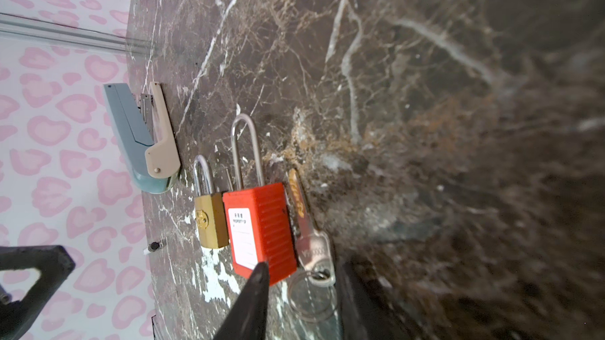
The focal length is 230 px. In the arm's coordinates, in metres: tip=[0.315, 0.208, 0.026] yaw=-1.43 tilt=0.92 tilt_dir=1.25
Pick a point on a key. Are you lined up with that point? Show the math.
Key: pixel (313, 248)
Spot straight below the gripper: (324, 260)
Error right in the picture: about -0.008 m
Error up in the picture: about 0.003 m
Picture right, in the arm's axes = (cos(yaw), sin(yaw)) = (cos(-1.43), sin(-1.43)) = (0.140, -0.990)
Picture up, in the arm's axes = (-sin(yaw), cos(yaw)) = (0.990, 0.140)
Move = error right * picture right + error up * picture up = -0.008 * (0.140, -0.990) + 0.003 * (0.990, 0.140) = (0.002, 0.008) m
New position = tip + move = (0.315, 0.208) + (0.002, 0.008) = (0.317, 0.216) m
Length of the move = sqrt(0.002^2 + 0.008^2) = 0.008 m
Lined up (within 0.02 m)? 0.008 < 0.02, so yes
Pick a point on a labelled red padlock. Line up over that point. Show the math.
Labelled red padlock: pixel (255, 207)
Spot straight below the gripper: (324, 260)
Error right in the picture: about -0.029 m
Error up in the picture: about 0.020 m
Picture right, in the arm's axes = (cos(yaw), sin(yaw)) = (cos(-1.43), sin(-1.43)) = (0.140, -0.990)
Picture up, in the arm's axes = (-sin(yaw), cos(yaw)) = (0.990, 0.140)
Move = error right * picture right + error up * picture up = -0.029 * (0.140, -0.990) + 0.020 * (0.990, 0.140) = (0.016, 0.032) m
New position = tip + move = (0.315, 0.208) + (0.016, 0.032) = (0.331, 0.240) m
Length of the move = sqrt(0.016^2 + 0.032^2) = 0.036 m
Lined up to begin with (within 0.02 m)? 0.036 >= 0.02, so no
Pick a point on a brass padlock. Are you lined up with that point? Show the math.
Brass padlock: pixel (208, 203)
Spot straight below the gripper: (324, 260)
Error right in the picture: about -0.109 m
Error up in the picture: about 0.001 m
Picture right, in the arm's axes = (cos(yaw), sin(yaw)) = (cos(-1.43), sin(-1.43)) = (0.140, -0.990)
Picture up, in the arm's axes = (-sin(yaw), cos(yaw)) = (0.990, 0.140)
Move = error right * picture right + error up * picture up = -0.109 * (0.140, -0.990) + 0.001 * (0.990, 0.140) = (-0.014, 0.108) m
New position = tip + move = (0.315, 0.208) + (-0.014, 0.108) = (0.301, 0.316) m
Length of the move = sqrt((-0.014)^2 + 0.108^2) = 0.109 m
Lined up (within 0.02 m)? 0.109 >= 0.02, so no
